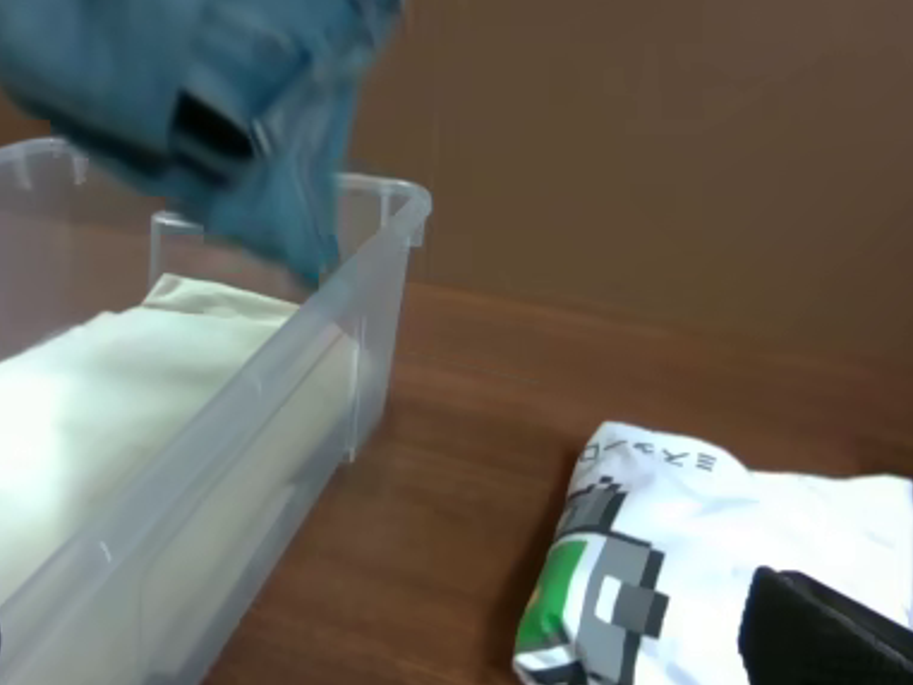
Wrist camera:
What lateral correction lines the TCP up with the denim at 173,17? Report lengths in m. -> Close to 0.061 m to the left.
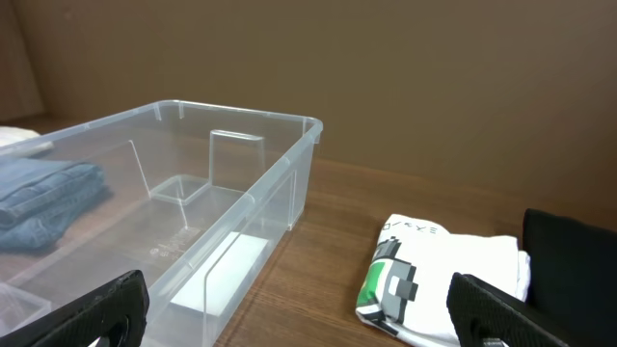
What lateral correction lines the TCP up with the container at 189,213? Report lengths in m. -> Close to 0.169 m to the left.
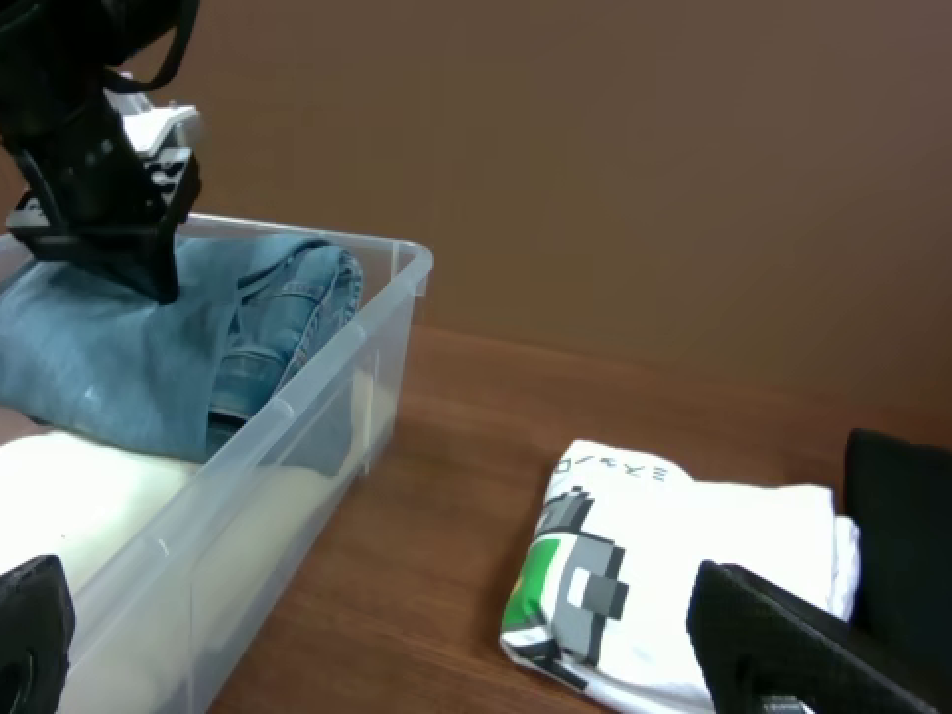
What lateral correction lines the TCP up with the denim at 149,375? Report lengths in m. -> Close to 0.140 m to the left.
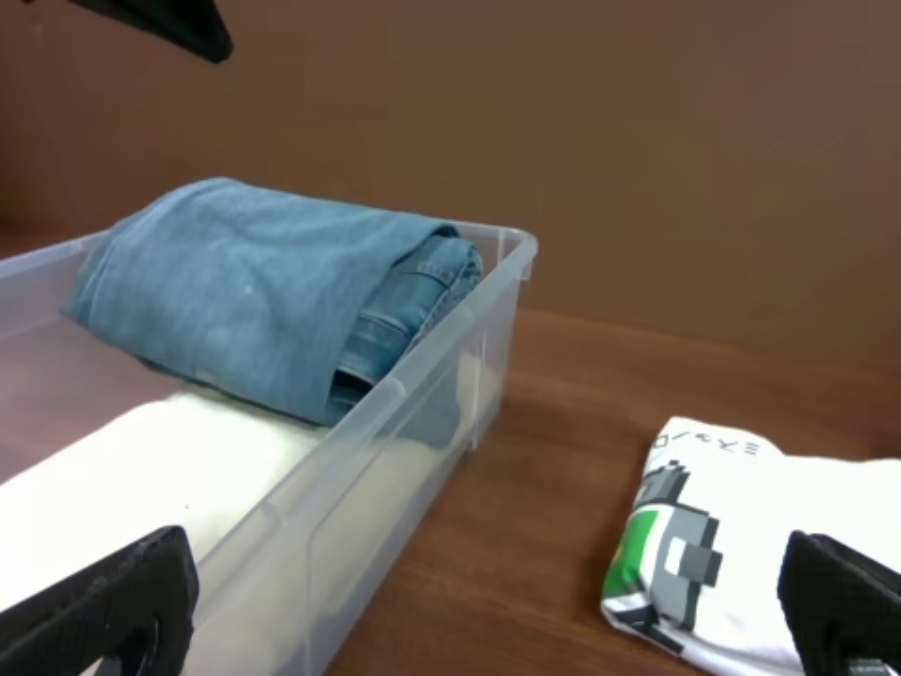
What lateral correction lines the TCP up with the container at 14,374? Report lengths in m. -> Close to 0.295 m to the left.
